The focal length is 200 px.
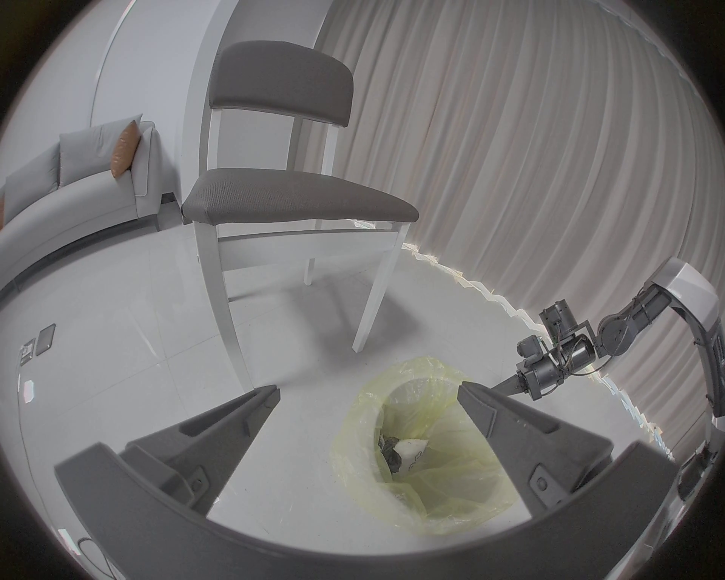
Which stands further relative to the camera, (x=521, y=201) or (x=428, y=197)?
(x=428, y=197)

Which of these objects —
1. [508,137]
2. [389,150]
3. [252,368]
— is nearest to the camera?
[252,368]

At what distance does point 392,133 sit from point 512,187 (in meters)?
0.948

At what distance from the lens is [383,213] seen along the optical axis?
0.954ft

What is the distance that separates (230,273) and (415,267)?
1.042 m

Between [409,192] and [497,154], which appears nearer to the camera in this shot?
[497,154]

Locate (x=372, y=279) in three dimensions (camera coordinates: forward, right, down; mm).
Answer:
(974, 48, -57)

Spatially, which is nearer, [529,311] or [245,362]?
[245,362]

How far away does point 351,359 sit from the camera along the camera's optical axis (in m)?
0.571

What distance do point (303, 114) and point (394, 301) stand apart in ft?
2.517

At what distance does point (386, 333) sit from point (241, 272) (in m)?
0.656

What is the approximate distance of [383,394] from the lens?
0.838 feet

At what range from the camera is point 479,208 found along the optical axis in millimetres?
1066

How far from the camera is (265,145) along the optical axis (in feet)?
5.343

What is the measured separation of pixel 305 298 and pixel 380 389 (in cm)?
54.8

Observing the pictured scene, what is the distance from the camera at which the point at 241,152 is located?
4.903ft

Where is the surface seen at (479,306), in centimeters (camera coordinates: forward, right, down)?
(105.6, 69.1, 8.6)

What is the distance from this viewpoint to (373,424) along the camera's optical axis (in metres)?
0.217

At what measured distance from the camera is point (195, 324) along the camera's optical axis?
0.495 metres

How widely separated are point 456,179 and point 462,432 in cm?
133.2

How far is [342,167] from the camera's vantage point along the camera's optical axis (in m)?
1.561

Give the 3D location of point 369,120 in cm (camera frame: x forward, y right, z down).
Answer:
(126.2, 5.3, -138.0)

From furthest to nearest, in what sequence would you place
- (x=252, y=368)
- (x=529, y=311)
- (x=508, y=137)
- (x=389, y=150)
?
1. (x=389, y=150)
2. (x=529, y=311)
3. (x=508, y=137)
4. (x=252, y=368)
